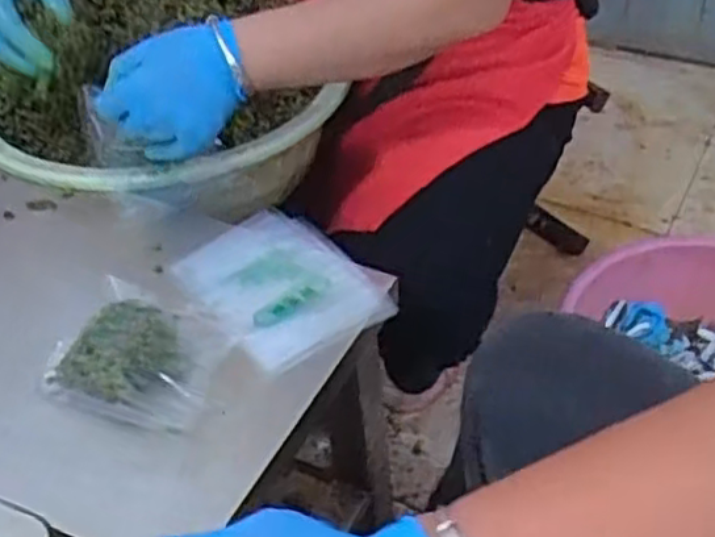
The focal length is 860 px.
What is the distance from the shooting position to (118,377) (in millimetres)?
569

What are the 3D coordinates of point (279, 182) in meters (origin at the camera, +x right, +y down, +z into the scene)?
(-0.079, -0.088, 0.882)

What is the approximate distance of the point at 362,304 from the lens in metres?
0.62

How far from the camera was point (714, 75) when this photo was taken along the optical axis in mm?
1698

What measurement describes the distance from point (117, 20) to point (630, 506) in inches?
24.80

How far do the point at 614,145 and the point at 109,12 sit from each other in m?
0.98

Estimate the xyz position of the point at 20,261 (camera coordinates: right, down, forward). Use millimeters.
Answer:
(-261, -6, 680)

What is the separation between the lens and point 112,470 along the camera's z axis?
1.807 ft

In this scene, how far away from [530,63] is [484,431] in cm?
51.2

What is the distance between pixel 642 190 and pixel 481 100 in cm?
65.6

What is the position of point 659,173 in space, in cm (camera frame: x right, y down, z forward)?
(51.8, -16.4, 145.9)

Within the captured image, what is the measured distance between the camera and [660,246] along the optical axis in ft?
3.67

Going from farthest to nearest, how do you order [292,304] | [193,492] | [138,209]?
[138,209] > [292,304] > [193,492]

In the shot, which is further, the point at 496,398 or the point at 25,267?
the point at 25,267

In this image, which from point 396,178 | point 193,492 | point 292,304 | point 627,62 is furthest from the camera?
point 627,62

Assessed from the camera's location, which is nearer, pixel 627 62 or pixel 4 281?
pixel 4 281

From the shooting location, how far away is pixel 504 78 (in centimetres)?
88.1

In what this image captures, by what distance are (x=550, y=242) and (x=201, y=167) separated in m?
0.72

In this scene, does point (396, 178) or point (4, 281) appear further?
point (396, 178)

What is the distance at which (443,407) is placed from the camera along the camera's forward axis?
110.1cm

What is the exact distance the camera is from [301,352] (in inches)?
23.82

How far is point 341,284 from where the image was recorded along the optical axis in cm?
64.1

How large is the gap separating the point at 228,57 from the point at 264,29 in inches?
3.20
